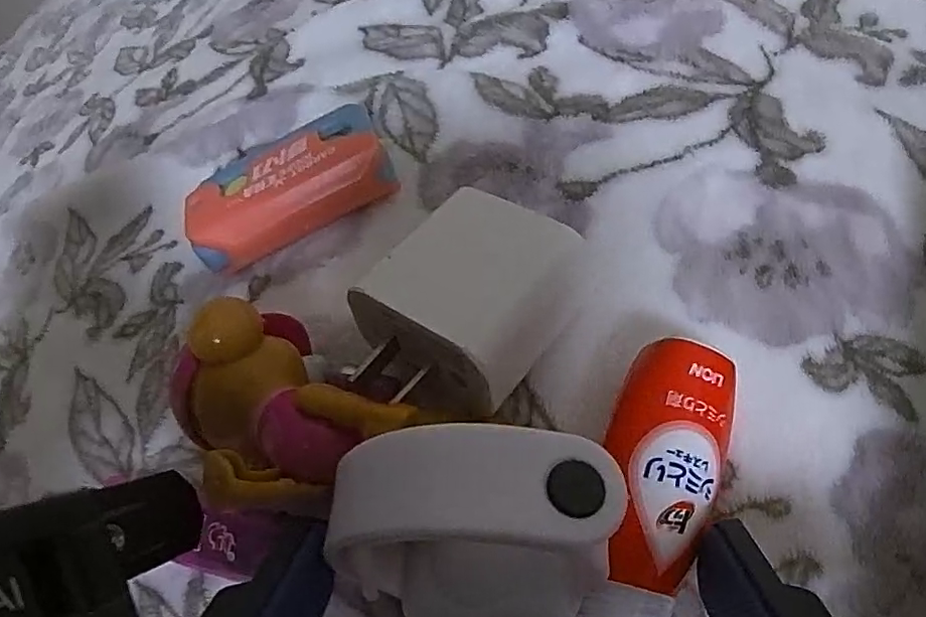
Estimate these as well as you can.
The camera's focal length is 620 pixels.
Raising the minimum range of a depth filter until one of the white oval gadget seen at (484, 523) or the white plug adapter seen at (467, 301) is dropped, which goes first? The white oval gadget
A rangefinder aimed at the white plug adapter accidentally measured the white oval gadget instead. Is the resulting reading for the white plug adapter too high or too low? Too low
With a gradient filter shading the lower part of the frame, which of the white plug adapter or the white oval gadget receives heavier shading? The white oval gadget
